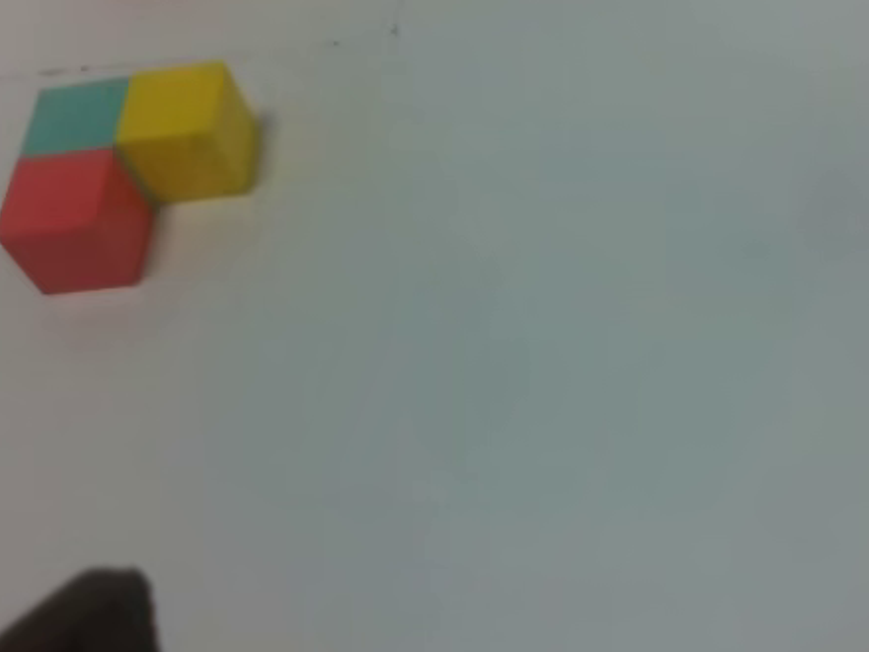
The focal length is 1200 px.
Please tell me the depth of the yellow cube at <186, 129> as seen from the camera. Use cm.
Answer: 48.3 centimetres.
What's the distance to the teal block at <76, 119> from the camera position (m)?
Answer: 0.497 metres.
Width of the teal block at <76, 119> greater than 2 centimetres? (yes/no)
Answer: Yes.
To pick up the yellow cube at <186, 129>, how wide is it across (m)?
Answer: 0.059 metres.
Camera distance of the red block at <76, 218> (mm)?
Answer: 463 millimetres.
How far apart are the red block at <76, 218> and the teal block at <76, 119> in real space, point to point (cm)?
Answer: 5.6 centimetres.
